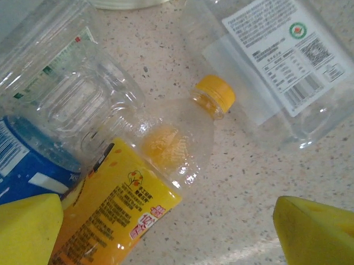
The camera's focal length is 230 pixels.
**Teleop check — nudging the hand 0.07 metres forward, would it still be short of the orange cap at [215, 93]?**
Yes.

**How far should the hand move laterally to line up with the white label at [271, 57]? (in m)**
Around 0.073 metres to the right.

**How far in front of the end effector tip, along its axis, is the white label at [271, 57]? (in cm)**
10.0 centimetres from the fingertips.

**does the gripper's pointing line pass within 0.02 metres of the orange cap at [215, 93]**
No.

